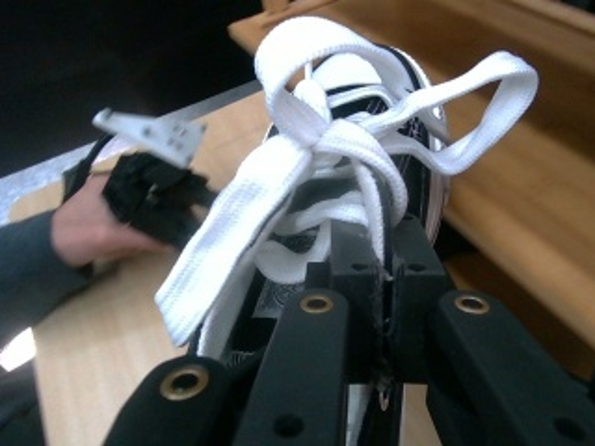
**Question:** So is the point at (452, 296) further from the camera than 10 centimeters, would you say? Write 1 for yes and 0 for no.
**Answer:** 0

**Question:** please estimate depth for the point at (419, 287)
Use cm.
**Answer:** About 7.7 centimeters

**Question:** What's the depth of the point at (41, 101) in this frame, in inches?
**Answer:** About 48.3 inches

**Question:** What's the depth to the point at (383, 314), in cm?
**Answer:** About 8.5 centimeters

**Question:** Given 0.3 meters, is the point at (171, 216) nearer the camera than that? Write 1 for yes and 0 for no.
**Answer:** 0

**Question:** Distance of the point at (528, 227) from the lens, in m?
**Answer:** About 0.191 meters

